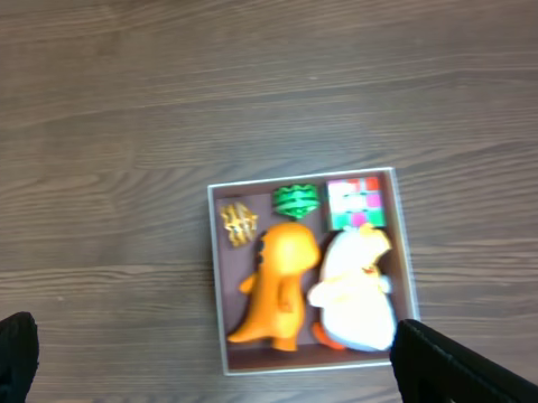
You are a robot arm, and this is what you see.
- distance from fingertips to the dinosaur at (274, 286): 307 millimetres.
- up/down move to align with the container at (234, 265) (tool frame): 199 millimetres down.
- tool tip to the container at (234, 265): 364 millimetres.
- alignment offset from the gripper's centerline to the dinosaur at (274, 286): 61 millimetres right; 180 millimetres down.
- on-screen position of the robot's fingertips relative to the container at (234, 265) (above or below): Below.
